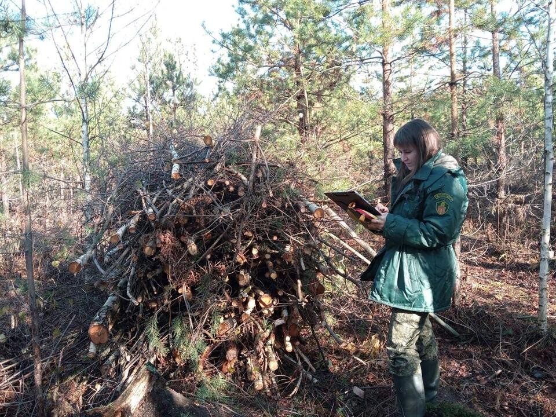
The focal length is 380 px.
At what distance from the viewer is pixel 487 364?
12.3 feet

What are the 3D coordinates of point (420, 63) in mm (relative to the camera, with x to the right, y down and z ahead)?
(2470, -2510, 6684)

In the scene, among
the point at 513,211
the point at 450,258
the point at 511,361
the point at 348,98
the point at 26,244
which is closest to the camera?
the point at 450,258

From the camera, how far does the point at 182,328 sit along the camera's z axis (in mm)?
3326

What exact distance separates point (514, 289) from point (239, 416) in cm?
479

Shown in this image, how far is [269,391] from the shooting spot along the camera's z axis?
10.7ft

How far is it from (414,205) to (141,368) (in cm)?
243

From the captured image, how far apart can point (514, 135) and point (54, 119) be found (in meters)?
13.8

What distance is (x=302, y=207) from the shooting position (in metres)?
3.49

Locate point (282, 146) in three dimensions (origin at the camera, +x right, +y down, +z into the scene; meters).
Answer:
(0.05, -0.74, 4.57)

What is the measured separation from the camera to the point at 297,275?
3.50m

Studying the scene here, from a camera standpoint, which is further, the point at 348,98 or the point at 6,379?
the point at 348,98

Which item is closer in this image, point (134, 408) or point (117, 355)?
point (134, 408)

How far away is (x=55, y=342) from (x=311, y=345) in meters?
2.50

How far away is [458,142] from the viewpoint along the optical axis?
5.02 m

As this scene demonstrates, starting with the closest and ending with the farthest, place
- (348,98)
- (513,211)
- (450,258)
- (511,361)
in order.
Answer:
(450,258) → (511,361) → (348,98) → (513,211)

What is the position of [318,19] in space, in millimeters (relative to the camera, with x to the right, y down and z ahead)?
(628, -2909, 5918)

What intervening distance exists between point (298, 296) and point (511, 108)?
492 centimetres

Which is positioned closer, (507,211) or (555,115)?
(555,115)

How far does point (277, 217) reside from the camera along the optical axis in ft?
11.0

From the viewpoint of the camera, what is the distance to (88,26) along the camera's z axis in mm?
5957

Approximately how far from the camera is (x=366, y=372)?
3494mm

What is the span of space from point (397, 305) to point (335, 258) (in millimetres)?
1517
